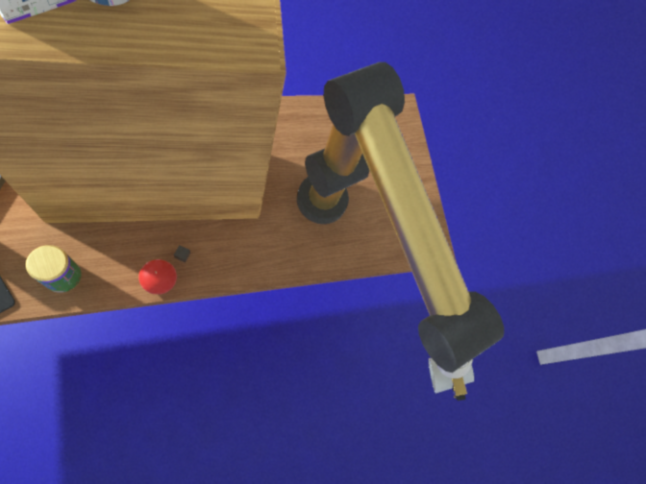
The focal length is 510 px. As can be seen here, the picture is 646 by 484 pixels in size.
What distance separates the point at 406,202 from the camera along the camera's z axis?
0.84m

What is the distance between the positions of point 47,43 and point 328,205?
698 mm

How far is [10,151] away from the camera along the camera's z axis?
2.856 ft

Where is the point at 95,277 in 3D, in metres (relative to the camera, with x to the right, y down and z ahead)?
(-0.498, 0.077, 1.158)

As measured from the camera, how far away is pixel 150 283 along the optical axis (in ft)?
3.64

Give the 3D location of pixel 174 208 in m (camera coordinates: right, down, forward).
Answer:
(-0.331, -0.074, 1.163)

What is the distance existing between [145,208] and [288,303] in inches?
36.91

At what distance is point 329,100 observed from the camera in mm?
898

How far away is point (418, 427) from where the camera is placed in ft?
6.33

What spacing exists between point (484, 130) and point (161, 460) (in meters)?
1.98

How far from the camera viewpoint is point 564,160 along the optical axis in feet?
8.12

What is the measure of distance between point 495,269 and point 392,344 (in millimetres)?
600

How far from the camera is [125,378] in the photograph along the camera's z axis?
1810 mm

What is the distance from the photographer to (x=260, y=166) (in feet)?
3.28

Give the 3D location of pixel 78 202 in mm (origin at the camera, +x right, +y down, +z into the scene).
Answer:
(-501, -82, 1084)

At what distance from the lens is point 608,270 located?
91.25 inches
